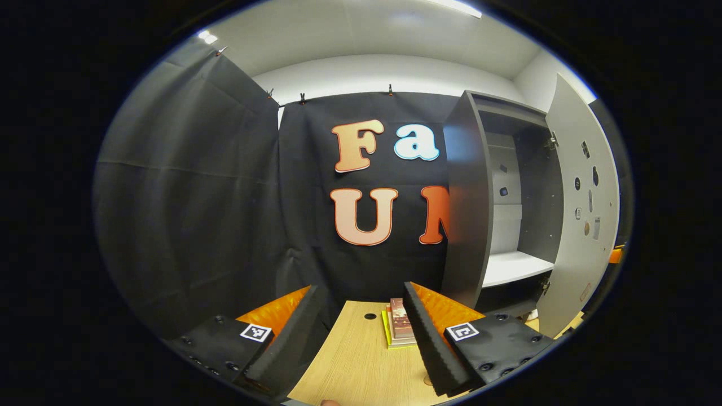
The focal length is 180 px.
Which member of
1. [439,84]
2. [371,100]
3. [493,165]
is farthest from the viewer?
[439,84]

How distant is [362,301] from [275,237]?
63.7cm

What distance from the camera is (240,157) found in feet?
1.972

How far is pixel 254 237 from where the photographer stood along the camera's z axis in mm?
653

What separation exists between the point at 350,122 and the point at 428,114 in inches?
17.78

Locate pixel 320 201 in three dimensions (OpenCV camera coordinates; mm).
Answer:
(-211, -26, 955)

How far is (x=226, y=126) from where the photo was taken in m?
0.497

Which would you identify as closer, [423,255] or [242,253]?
[242,253]

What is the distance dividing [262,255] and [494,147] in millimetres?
1199

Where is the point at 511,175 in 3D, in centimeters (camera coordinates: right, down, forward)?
(70.6, -15.9, 60.6)

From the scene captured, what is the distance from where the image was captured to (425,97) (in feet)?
2.817

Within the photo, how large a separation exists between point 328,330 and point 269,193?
1.128 m

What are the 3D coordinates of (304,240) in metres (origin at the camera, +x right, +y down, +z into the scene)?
(-0.300, 0.217, 0.926)

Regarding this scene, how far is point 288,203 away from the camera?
915 mm

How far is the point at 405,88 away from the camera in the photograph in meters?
0.894

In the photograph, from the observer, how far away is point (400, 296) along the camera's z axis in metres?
0.858

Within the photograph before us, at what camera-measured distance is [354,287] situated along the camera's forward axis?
0.921m

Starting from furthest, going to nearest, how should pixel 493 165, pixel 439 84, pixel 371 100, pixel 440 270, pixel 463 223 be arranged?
pixel 439 84 → pixel 371 100 → pixel 440 270 → pixel 493 165 → pixel 463 223

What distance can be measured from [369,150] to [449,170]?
1.382 ft

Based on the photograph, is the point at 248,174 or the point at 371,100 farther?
the point at 371,100

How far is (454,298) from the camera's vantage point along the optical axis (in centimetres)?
52.1

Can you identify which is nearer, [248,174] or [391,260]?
[248,174]

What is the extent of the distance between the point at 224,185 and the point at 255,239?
0.289m
